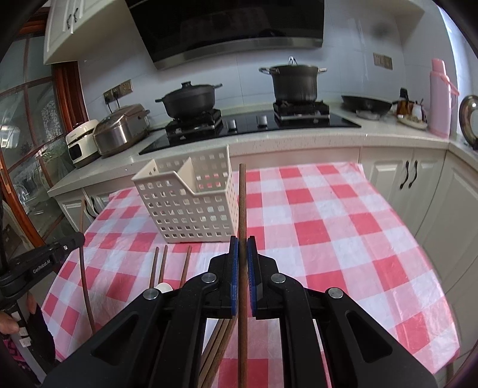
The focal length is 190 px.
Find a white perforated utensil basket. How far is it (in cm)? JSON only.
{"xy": [188, 193], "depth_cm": 26.1}
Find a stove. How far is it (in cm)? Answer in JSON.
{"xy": [284, 116], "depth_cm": 64.5}
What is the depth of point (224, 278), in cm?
7.8
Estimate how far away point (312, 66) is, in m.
0.54
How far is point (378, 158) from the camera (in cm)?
50.4
